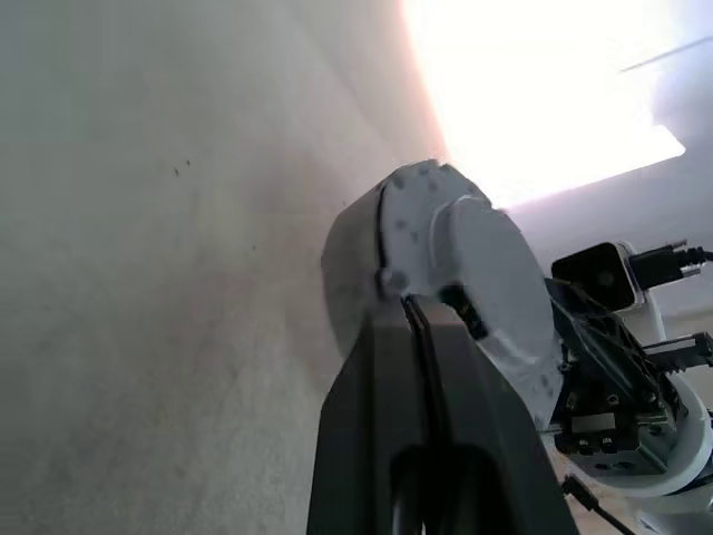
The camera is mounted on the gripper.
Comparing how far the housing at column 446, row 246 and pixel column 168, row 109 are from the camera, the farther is pixel column 168, row 109.
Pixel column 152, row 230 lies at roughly 5.3 in from the camera.
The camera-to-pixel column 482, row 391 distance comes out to 2.6 in.
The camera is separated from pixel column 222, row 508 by 4.9 in.
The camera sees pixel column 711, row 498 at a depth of 8.6 in.
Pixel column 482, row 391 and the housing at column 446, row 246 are 2.6 in apart.
